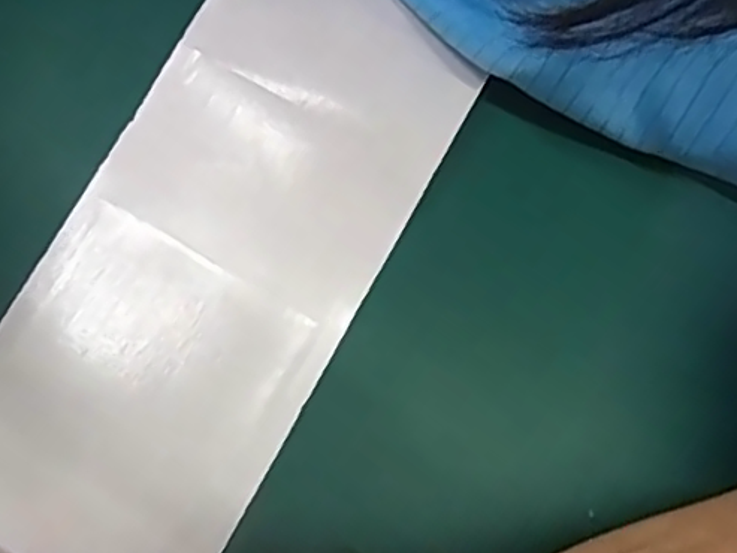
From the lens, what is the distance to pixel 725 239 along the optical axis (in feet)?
0.803

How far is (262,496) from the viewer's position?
217mm

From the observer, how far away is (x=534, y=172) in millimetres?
239

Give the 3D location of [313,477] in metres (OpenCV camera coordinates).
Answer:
(-0.015, 0.051, 0.219)

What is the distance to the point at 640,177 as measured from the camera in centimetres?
24.5

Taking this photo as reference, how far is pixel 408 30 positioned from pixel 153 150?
7.9 centimetres

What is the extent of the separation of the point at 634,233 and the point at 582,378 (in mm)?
44

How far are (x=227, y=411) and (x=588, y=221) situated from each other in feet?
0.370

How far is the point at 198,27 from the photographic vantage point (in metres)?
0.233

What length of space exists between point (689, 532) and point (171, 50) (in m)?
0.177

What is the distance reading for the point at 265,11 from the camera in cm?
23.7

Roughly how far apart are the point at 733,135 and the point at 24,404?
0.188 meters

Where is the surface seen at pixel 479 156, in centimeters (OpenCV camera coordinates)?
(3.0, -3.4, 23.5)

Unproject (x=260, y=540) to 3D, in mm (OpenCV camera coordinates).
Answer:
(-28, 66, 215)

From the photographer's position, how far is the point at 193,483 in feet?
0.711

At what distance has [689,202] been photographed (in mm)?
245

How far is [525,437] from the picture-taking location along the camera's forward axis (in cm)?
23.1
